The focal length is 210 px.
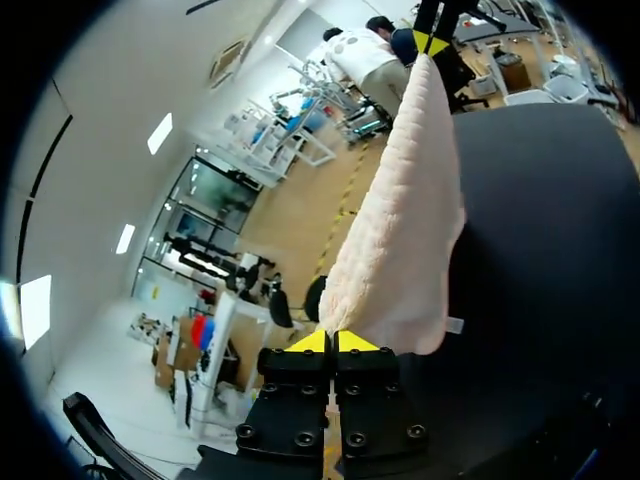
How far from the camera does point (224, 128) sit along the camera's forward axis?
2917 mm

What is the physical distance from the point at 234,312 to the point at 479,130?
166.0cm

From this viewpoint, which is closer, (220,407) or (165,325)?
(220,407)

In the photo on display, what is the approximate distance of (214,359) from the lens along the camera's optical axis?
124.4 cm

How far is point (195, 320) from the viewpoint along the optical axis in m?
1.437

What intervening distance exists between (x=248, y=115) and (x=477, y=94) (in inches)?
138.33

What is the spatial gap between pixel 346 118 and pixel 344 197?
42.33 inches

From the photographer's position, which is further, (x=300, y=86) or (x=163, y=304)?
(x=163, y=304)

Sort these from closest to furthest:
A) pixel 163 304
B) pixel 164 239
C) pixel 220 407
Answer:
pixel 220 407 < pixel 164 239 < pixel 163 304

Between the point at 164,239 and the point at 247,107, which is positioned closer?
the point at 164,239

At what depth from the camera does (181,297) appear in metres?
3.875

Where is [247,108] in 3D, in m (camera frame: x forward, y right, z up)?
(3.018, -1.460, 2.515)

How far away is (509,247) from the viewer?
311 mm

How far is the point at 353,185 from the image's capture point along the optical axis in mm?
2144

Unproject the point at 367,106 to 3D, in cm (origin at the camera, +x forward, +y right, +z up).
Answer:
(201.7, 44.8, 162.5)

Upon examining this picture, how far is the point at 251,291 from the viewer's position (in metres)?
2.731

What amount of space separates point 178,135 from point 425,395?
411.7 centimetres

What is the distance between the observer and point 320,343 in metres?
0.094

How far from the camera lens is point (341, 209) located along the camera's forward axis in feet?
6.946

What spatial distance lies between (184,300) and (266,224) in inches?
108.77

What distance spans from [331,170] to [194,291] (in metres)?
3.996

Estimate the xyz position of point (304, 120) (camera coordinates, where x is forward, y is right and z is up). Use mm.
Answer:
(2371, -309, 1643)

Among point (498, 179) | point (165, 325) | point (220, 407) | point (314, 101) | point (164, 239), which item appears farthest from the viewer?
point (165, 325)
